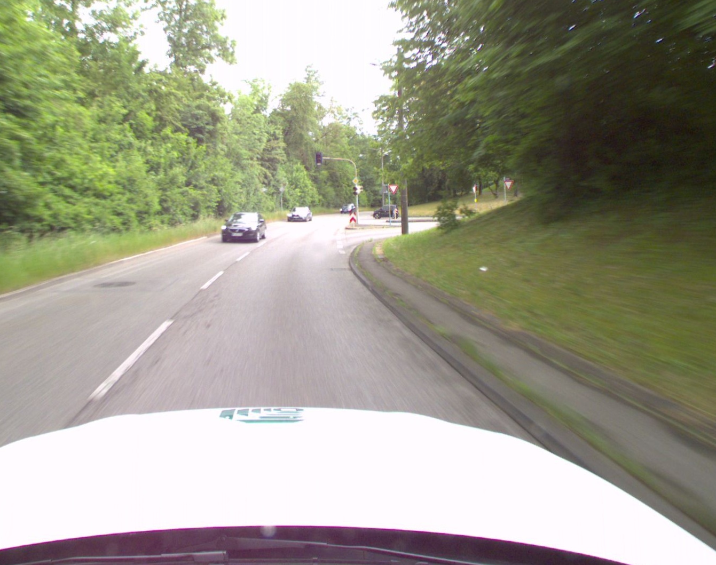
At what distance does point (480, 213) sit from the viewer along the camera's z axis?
729 inches

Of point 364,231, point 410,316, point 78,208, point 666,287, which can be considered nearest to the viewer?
point 666,287

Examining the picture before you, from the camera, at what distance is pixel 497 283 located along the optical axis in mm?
8822

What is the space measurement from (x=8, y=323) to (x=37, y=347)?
1.67m

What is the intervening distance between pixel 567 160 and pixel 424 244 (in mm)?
4943

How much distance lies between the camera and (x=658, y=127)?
10.7 meters

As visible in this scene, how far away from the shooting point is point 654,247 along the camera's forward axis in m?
7.68

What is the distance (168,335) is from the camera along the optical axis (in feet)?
20.8

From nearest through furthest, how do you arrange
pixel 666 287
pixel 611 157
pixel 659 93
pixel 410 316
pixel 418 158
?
pixel 666 287 → pixel 410 316 → pixel 659 93 → pixel 611 157 → pixel 418 158

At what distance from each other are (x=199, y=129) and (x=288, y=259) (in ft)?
54.6

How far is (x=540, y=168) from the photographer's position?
11206mm

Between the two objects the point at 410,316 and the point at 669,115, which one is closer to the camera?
the point at 410,316

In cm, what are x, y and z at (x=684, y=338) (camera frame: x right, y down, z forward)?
(273, 43, 526)

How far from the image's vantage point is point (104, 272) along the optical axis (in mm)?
12393

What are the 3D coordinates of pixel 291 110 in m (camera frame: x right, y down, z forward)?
(-9.53, -23.77, 70.17)

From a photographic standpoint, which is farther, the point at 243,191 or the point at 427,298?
the point at 243,191

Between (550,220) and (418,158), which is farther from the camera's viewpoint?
(418,158)

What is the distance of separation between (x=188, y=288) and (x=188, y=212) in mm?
17173

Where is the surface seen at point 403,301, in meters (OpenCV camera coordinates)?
(0.64, 0.27, 8.61)

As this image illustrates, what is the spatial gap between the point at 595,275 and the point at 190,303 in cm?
589

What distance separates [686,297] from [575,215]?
5257 mm

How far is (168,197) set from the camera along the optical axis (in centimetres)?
2341

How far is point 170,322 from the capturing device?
23.0ft
